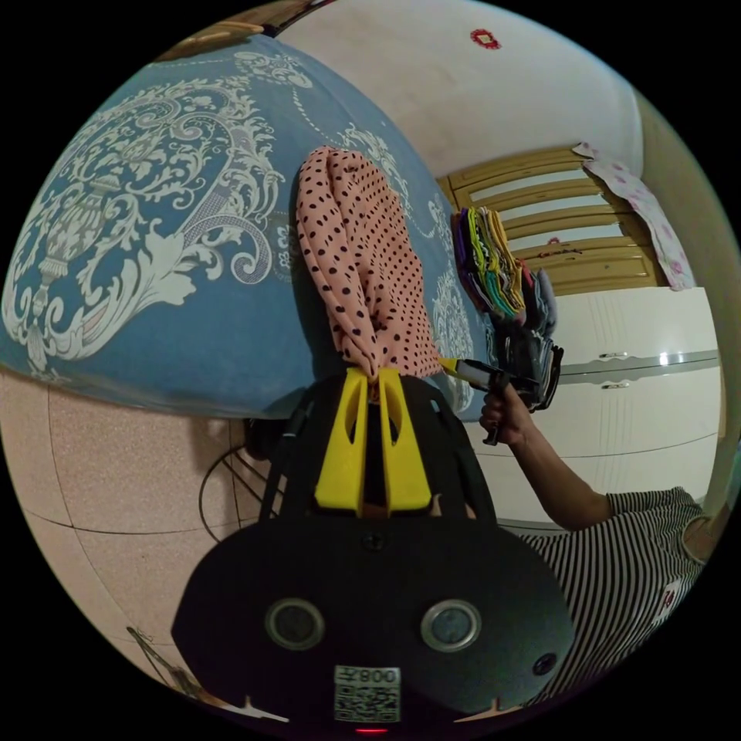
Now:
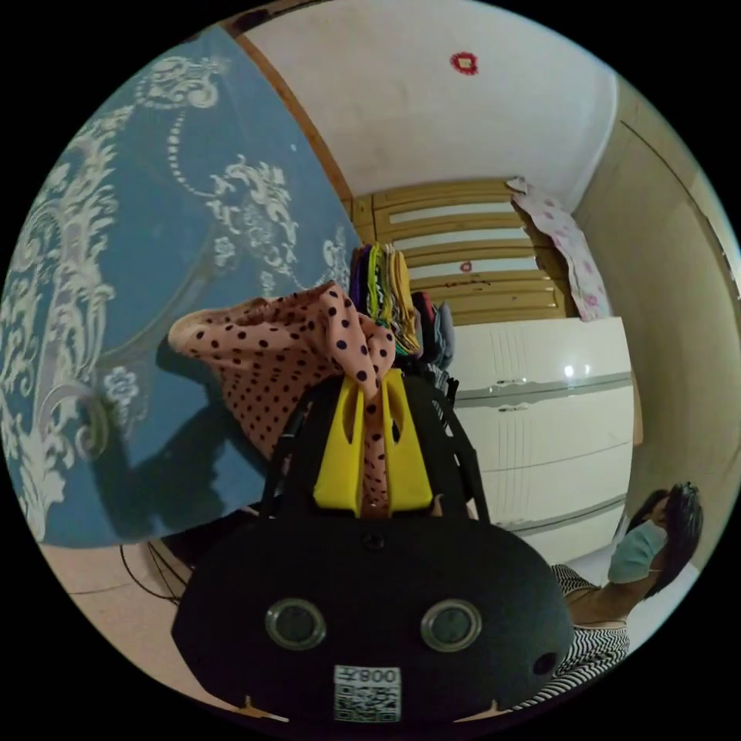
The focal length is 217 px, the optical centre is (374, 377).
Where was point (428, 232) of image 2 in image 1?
[512, 206]
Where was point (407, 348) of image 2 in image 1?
[514, 307]
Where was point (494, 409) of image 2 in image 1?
[597, 386]
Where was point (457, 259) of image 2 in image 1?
[545, 230]
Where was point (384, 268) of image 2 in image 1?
[483, 227]
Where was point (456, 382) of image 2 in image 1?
[561, 350]
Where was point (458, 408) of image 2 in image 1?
[562, 384]
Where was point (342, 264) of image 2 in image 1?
[444, 224]
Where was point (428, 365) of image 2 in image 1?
[532, 332]
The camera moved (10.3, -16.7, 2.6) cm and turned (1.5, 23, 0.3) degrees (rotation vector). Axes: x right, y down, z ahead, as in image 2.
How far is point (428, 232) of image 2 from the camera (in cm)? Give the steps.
Match in image 1: (512, 206)
Lens distortion: too large to triangulate
Depth by eye: about 193.6 cm
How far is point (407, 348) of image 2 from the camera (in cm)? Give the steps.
Match in image 1: (514, 307)
Lens distortion: too large to triangulate
Depth by eye: about 103.1 cm
